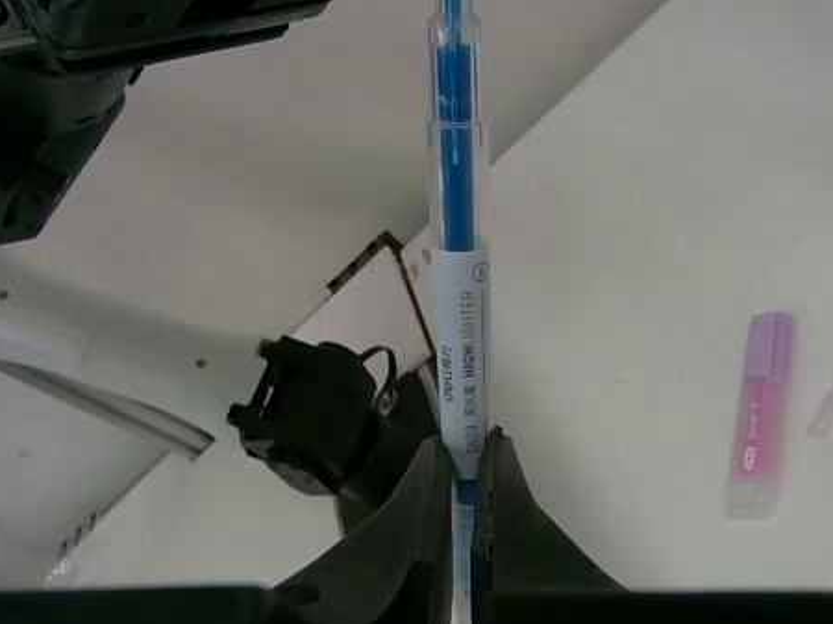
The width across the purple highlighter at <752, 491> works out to 0.9 inches.
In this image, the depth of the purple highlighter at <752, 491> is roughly 14.4 inches.
